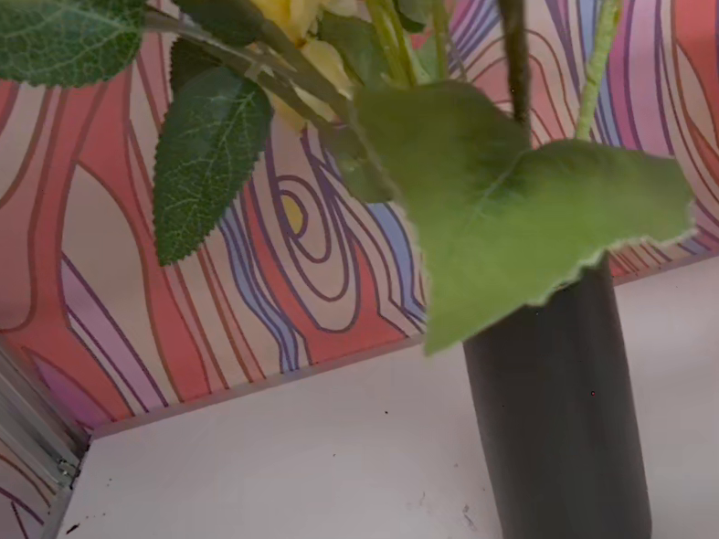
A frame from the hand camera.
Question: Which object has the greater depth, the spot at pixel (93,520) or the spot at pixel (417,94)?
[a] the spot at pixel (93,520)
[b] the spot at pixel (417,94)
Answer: a

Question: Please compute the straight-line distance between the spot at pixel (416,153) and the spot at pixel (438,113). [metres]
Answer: 0.012 m.

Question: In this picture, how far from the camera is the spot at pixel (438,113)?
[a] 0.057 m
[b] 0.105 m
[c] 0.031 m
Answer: b

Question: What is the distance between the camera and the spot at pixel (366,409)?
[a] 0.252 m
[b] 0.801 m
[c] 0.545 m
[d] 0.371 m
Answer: c

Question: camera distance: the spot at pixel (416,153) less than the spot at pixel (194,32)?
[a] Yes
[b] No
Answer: a

